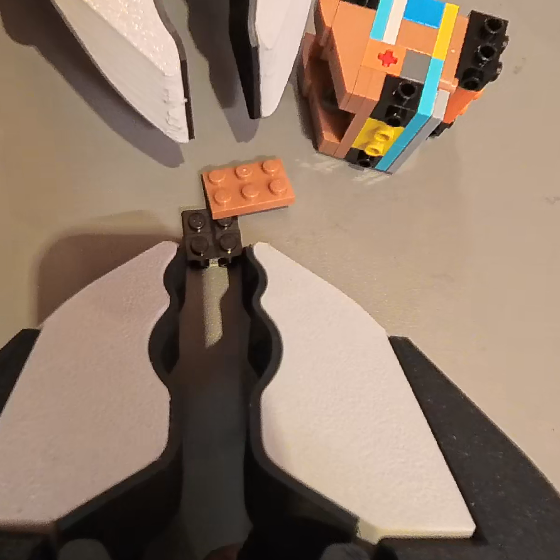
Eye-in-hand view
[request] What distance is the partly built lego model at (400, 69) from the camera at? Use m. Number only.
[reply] 0.129
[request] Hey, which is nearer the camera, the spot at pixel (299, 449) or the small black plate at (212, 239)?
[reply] spot at pixel (299, 449)
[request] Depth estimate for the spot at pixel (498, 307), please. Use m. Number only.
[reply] 0.156
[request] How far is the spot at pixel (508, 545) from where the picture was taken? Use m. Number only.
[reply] 0.066
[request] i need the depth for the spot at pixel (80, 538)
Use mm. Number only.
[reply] 61
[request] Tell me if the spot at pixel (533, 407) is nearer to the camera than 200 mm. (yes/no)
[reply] yes
